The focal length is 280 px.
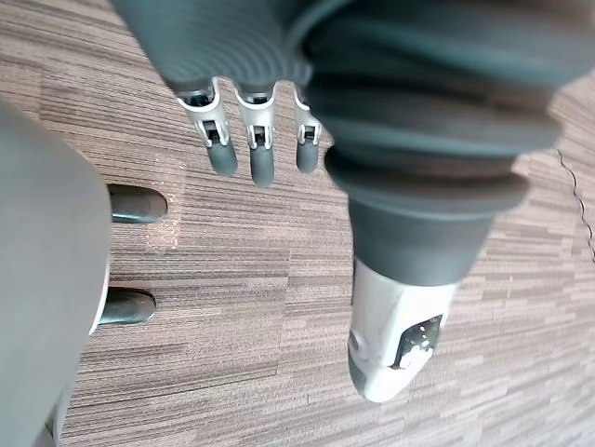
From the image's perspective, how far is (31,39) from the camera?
1.423 ft

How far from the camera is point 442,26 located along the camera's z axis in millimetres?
48

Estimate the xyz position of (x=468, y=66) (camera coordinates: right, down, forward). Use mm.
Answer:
(29, -29, 51)

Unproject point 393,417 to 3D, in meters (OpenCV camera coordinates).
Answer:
(0.296, 0.625, 0.950)

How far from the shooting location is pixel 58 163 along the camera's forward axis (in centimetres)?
14.5

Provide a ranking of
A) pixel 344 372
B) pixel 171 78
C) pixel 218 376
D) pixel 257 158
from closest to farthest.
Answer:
pixel 171 78
pixel 257 158
pixel 218 376
pixel 344 372

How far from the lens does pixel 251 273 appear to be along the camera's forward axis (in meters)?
0.648

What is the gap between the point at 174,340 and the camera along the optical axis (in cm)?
59.2

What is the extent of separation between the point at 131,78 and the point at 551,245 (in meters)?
1.650

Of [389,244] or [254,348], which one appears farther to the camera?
[254,348]

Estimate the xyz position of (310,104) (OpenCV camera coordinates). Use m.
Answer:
(0.001, -0.031, 0.070)

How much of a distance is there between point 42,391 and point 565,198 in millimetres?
1745

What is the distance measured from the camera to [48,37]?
44.3cm

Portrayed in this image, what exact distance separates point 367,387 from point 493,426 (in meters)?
1.645

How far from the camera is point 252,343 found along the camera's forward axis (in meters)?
0.674

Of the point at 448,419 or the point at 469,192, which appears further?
the point at 448,419

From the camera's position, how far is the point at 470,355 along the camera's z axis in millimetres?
1109

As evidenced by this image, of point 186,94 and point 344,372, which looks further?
point 344,372

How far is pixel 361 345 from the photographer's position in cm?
10.1

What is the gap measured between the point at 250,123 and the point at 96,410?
0.680 meters

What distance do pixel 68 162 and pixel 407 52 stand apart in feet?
0.589

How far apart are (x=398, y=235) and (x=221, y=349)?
0.667m

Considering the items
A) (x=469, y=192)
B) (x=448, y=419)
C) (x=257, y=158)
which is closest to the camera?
(x=469, y=192)
